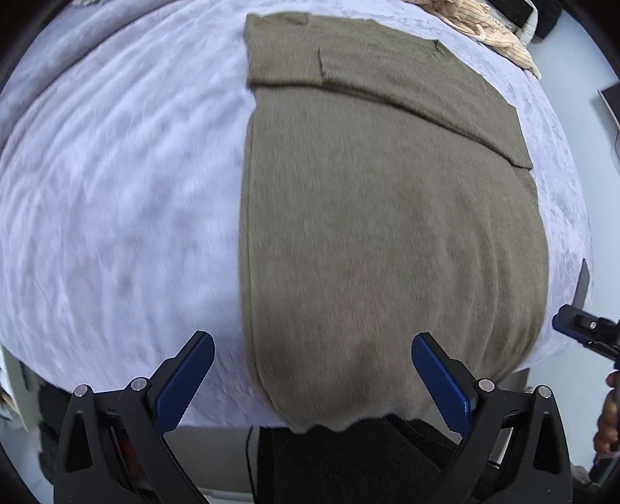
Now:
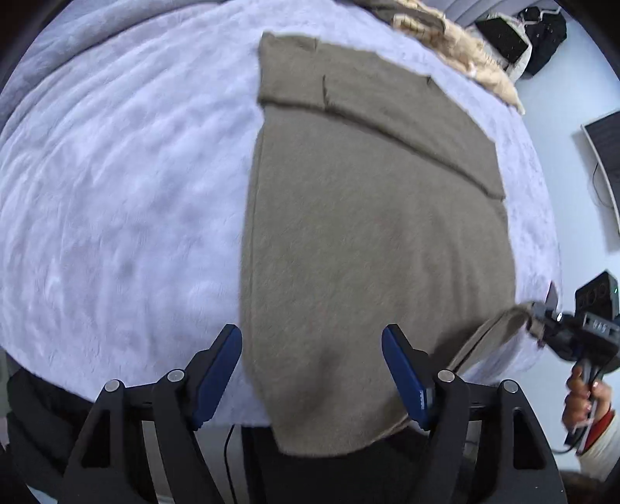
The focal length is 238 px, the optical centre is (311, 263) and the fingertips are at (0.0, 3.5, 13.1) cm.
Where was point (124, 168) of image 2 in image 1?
[114, 180]
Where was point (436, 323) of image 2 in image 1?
[464, 317]
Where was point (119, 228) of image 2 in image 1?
[113, 243]
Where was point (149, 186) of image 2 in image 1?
[139, 195]
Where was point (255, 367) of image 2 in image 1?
[260, 375]
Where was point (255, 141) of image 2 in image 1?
[246, 129]
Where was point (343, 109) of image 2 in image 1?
[343, 81]
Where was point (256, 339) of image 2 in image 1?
[260, 346]
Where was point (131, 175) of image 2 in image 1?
[121, 186]
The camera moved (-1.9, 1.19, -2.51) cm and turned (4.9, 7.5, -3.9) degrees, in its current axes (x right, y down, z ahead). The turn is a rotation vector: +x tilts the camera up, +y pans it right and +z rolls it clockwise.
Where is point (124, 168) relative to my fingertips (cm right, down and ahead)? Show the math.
In image 1: (114, 180)
Lens distortion: too large to triangulate
Depth by eye ~ 16.3 cm
Right of the camera ~ -17.9 cm
Down from the camera ~ -9.1 cm
From the fingertips = (right, down, depth) - fingertips = (-17.9, -9.1, 16.3) - (0.0, 3.5, 13.1) = (-17.9, -12.6, 3.2) cm
Would the fingertips close on that exact spot? no
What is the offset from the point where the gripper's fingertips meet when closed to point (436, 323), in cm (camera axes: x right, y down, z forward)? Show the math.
In image 1: (464, 317)
Lens distortion: too large to triangulate
Depth by eye ~ 22.8 cm
Right of the camera ~ 13.6 cm
Down from the camera ~ 6.5 cm
From the fingertips = (right, down, depth) - fingertips = (13.6, 6.5, 22.8) - (0.0, 3.5, 13.1) = (13.6, 3.0, 9.7) cm
Would the fingertips close on that exact spot? no
